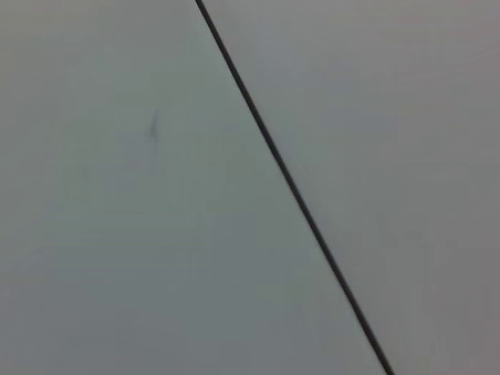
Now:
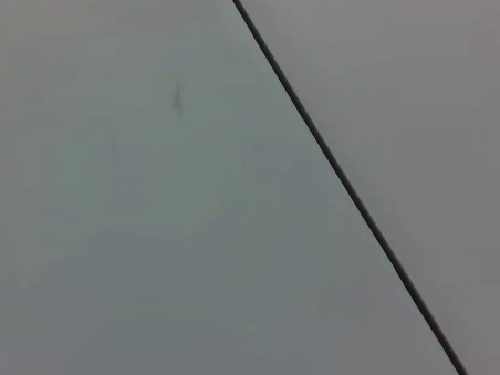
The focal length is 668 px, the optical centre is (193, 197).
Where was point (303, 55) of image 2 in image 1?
[273, 84]
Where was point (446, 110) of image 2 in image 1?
[407, 147]
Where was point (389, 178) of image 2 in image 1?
[349, 211]
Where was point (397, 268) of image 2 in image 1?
[350, 300]
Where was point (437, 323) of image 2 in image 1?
[385, 357]
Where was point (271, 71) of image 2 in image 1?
[240, 97]
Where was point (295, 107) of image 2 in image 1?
[262, 135]
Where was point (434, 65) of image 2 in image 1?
[399, 102]
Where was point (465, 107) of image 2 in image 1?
[426, 146]
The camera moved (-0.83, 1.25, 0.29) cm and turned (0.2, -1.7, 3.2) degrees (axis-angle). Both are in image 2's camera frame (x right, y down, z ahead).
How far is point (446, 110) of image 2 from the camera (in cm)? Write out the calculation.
In image 1: (407, 147)
Lens distortion: small
Without the rotation = (407, 147) rotated by (-0.2, 1.7, -3.2) degrees = (426, 136)
Shift in y = 136 - 110 = 26 px
Pixels from centre = 136 - 197 = -61 px
Depth = (focal length * move down - pixels from centre * move ahead) / shift = (668 * 1.25 - (-61) * 0.29) / 26 = (835 - (-17.69)) / 26 = 852.69 / 26 = 32.8 cm
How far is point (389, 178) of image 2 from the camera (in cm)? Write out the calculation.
In image 1: (349, 211)
Lens distortion: small
Without the rotation = (349, 211) rotated by (-0.2, 1.7, -3.2) degrees = (371, 204)
Shift in y = 204 - 178 = 26 px
Pixels from centre = 204 - 197 = 7 px
Depth = (focal length * move down - pixels from centre * move ahead) / shift = (668 * 1.25 - 7 * 0.29) / 26 = (835 - 2.03) / 26 = 832.97 / 26 = 32.0 cm
